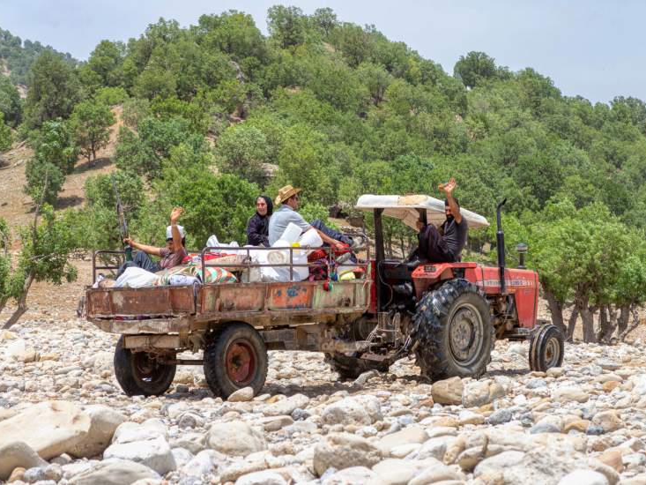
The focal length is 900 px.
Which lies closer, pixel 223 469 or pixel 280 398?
pixel 223 469

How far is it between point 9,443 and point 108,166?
75.0 m

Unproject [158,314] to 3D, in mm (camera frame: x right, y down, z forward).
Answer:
(-1856, 809, 10119)

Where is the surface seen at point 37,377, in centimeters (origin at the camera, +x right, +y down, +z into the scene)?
(-432, 205, 1361)

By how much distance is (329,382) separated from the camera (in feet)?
42.6

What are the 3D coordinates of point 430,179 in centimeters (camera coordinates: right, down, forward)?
(795, -466, 6615)

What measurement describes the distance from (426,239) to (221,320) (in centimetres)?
301

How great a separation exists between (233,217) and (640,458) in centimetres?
4013

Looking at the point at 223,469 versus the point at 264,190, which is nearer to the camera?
the point at 223,469

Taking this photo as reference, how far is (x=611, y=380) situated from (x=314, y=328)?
365 cm

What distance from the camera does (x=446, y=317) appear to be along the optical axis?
36.0 ft

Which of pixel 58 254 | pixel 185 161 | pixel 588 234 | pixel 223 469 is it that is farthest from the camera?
pixel 185 161

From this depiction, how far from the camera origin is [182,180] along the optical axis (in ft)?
172

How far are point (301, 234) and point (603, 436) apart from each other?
16.8 feet

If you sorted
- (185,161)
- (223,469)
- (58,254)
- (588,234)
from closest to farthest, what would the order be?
1. (223,469)
2. (58,254)
3. (588,234)
4. (185,161)

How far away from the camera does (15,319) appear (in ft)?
89.7

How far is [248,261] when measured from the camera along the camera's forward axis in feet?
34.4

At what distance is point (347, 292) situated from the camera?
11.2 metres

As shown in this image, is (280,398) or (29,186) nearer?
(280,398)

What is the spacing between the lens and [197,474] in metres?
6.42

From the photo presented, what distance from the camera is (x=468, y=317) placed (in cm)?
1154

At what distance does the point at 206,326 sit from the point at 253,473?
4387 mm

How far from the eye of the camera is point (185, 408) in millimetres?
9324
